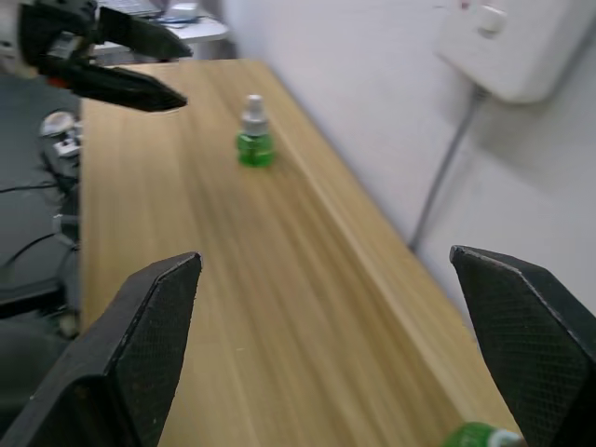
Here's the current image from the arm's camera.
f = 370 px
Seen from the camera, pixel (444, 134) lies at a depth of 11 in.
Looking at pixel (331, 242) and pixel (155, 103), what sits nearer the lens is pixel (155, 103).
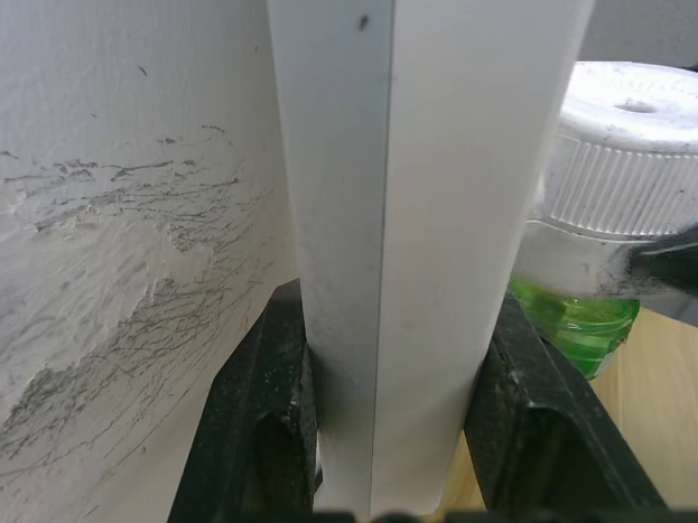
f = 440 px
Seen from the camera, pixel (664, 440) lies at a depth of 15 in.
Looking at pixel (132, 376) and pixel (408, 411), what sits nearer the lens is pixel (408, 411).
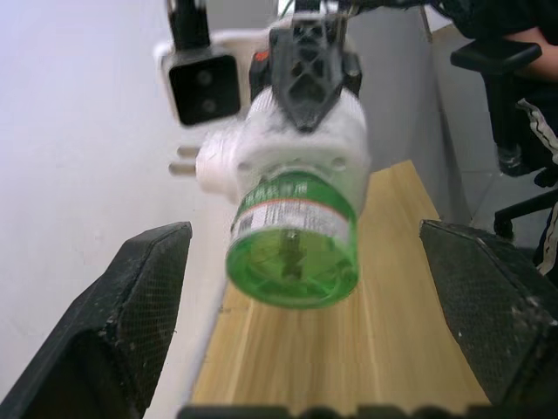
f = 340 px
Seen from the camera, pixel (287, 397) lies at a depth of 12 in.
Looking at pixel (205, 57) and pixel (289, 352), what sits nearer the lens is pixel (205, 57).
